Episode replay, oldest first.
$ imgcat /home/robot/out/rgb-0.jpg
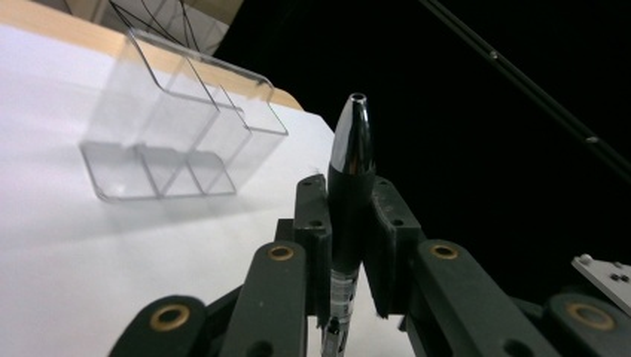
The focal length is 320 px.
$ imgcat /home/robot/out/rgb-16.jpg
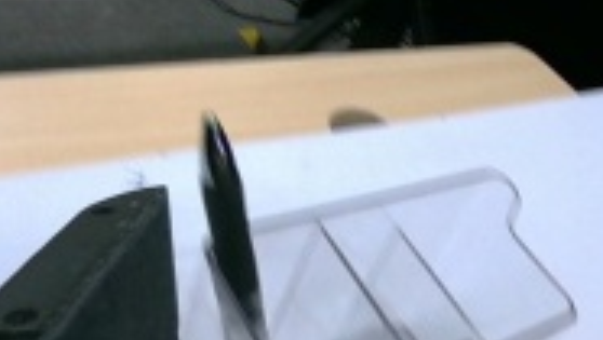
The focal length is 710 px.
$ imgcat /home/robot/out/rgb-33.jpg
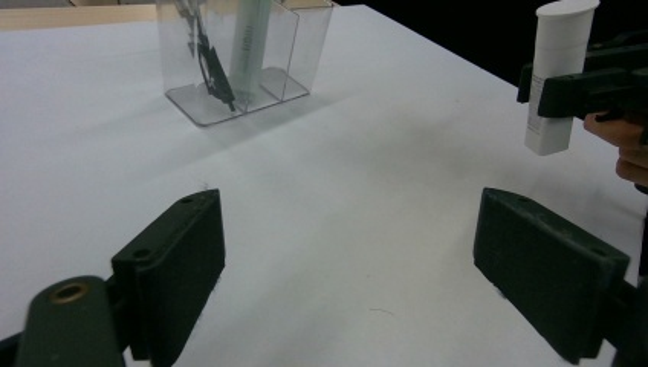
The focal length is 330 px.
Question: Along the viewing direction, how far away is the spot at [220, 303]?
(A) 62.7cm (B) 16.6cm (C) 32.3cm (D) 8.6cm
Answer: B

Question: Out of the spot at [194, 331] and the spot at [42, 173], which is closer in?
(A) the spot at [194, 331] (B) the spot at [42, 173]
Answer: A

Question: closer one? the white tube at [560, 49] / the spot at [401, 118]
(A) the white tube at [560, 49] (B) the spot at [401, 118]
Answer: A

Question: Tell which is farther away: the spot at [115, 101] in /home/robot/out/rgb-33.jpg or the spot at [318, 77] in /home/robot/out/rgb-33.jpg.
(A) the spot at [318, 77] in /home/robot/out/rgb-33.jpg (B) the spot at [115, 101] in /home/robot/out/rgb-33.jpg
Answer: A

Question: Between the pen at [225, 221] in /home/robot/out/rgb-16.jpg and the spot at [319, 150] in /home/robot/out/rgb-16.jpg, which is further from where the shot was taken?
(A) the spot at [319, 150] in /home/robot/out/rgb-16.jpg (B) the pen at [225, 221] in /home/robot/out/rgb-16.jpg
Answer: A

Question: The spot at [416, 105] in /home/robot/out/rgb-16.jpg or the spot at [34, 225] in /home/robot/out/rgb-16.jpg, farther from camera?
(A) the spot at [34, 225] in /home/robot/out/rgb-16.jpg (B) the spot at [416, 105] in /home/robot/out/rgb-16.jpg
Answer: B

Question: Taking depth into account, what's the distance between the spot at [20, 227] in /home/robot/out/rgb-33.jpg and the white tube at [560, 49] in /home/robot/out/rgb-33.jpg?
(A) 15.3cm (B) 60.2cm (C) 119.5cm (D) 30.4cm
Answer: D

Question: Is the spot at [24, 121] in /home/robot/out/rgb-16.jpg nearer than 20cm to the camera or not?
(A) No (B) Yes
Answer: A

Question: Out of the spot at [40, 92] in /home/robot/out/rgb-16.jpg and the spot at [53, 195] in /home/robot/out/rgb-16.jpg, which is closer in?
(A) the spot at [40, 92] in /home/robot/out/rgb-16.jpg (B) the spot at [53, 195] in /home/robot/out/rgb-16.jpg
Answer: B

